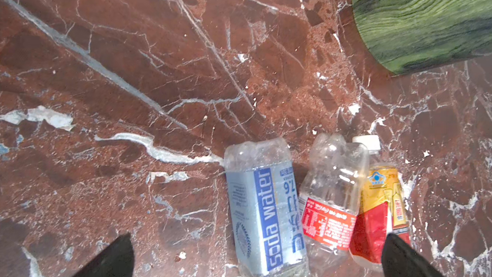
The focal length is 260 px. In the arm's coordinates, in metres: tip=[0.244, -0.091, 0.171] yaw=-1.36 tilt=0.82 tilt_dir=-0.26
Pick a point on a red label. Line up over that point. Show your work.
Red label: pixel (328, 223)
Spot straight below the gripper: (176, 205)
Gap right in the image ≈ 0.130 m
Gap up in the image ≈ -0.017 m
Image right, in the arm's axes = (cos(yaw), sin(yaw)) = (cos(-1.36), sin(-1.36)) = (0.209, -0.978)
Image up, in the arm's axes = (-sin(yaw), cos(yaw)) = (0.978, 0.209)
Move = gap right × image right + gap up × image up = 0.130 × (0.209, -0.978) + (-0.017) × (0.978, 0.209) = (0.011, -0.131) m
New position = tip + move = (0.244, -0.091) + (0.011, -0.131) = (0.255, -0.222) m
Distance to move = √(0.011² + (-0.131)²) = 0.131 m
Lined up already (within 0.02 m)? 0.131 ≥ 0.02, so no
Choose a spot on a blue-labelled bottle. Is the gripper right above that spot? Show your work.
Blue-labelled bottle: pixel (259, 171)
Spot straight below the gripper: (176, 205)
Gap right in the image ≈ 0.057 m
Gap up in the image ≈ 0.028 m
Image right, in the arm's axes = (cos(yaw), sin(yaw)) = (cos(-1.36), sin(-1.36)) = (0.209, -0.978)
Image up, in the arm's axes = (-sin(yaw), cos(yaw)) = (0.978, 0.209)
Move = gap right × image right + gap up × image up = 0.057 × (0.209, -0.978) + 0.028 × (0.978, 0.209) = (0.039, -0.050) m
New position = tip + move = (0.244, -0.091) + (0.039, -0.050) = (0.283, -0.141) m
Distance to move = √(0.039² + (-0.050)²) = 0.063 m
Lined up (within 0.02 m)? 0.063 ≥ 0.02, so no
